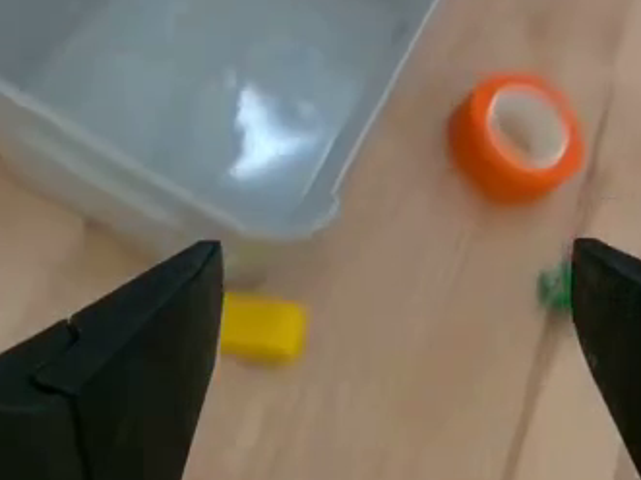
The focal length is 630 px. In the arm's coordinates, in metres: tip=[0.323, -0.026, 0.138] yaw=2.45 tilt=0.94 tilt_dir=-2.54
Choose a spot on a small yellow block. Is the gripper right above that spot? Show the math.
Small yellow block: at (262, 320)
Where the gripper would land: (223, 395)
Gap right in the image ≈ 0.008 m
Gap up in the image ≈ 0.022 m
Image right, in the arm's axes = (cos(yaw), sin(yaw)) = (cos(2.45), sin(2.45)) = (-0.770, 0.638)
Image up, in the arm's axes = (-sin(yaw), cos(yaw)) = (-0.638, -0.770)
Move = gap right × image right + gap up × image up = 0.008 × (-0.770, 0.638) + 0.022 × (-0.638, -0.770) = (-0.020, -0.012) m
Goal = tip + move = (0.323, -0.026) + (-0.020, -0.012) = (0.303, -0.038) m
Distance to move = √((-0.020)² + (-0.012)²) = 0.023 m
Lined up (within 0.02 m)? 0.023 ≥ 0.02, so no
